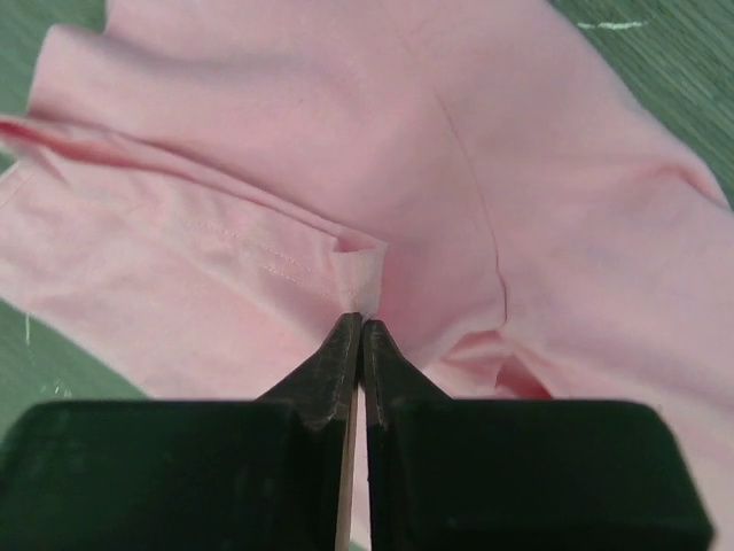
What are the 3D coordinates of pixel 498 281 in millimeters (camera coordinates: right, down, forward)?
(51, 3, 176)

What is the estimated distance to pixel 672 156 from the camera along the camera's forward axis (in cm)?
15.6

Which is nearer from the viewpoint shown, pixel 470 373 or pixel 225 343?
pixel 470 373

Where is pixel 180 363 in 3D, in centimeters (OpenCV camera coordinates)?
(-8.9, 4.2, 21.2)

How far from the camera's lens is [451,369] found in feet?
0.607

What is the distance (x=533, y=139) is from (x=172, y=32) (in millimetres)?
143

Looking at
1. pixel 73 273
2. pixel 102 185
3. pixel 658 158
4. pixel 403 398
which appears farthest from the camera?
pixel 73 273

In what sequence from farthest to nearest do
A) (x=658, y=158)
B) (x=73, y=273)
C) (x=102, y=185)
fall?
(x=73, y=273) → (x=102, y=185) → (x=658, y=158)

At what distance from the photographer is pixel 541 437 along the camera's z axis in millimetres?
33

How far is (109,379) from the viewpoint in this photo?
22.7cm

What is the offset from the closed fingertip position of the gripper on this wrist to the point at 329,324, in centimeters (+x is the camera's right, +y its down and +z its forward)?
(-1.3, 0.2, 3.5)

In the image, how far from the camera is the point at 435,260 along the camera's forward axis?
17.7 cm

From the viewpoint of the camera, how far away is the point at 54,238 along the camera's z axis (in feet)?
0.657

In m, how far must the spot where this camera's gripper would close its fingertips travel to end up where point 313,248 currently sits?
0.045

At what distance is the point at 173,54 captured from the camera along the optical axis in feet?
0.567

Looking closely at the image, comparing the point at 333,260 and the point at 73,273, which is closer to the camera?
the point at 333,260

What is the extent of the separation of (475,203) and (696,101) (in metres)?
0.086

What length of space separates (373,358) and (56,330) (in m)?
0.189

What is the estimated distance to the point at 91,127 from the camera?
17.9 cm

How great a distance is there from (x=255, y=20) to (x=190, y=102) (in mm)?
39

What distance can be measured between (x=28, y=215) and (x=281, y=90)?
129 mm

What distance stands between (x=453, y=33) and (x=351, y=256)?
0.294 feet

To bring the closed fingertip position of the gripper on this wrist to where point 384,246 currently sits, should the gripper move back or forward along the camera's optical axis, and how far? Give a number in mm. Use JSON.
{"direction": "forward", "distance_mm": 27}

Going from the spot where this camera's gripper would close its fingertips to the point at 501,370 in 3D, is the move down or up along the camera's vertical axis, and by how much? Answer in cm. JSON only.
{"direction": "down", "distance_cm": 2.1}

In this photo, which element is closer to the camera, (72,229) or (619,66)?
(619,66)

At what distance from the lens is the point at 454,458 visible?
32 mm

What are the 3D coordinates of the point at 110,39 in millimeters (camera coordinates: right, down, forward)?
(-100, -92, 173)
